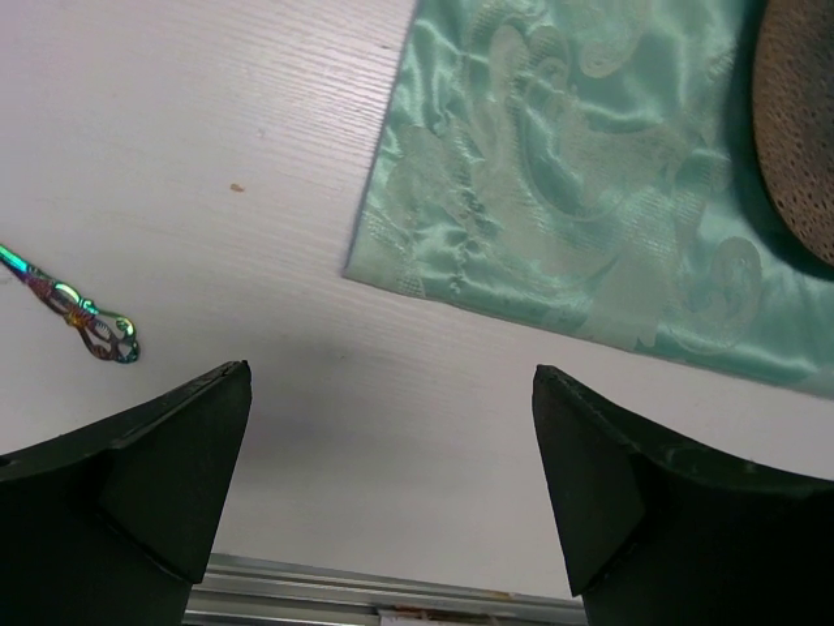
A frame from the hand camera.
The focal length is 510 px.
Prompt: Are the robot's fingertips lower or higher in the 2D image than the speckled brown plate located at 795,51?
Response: In the 2D image, the robot's fingertips appear lower than the speckled brown plate located at 795,51.

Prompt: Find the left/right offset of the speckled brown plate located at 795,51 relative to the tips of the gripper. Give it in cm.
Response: 21.7 cm right.

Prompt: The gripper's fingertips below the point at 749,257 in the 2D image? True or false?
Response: True.

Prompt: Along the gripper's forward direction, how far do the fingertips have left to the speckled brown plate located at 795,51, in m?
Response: Something like 0.210 m.

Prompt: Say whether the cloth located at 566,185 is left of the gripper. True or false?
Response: False.

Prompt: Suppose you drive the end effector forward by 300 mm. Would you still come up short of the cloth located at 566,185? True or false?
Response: False.

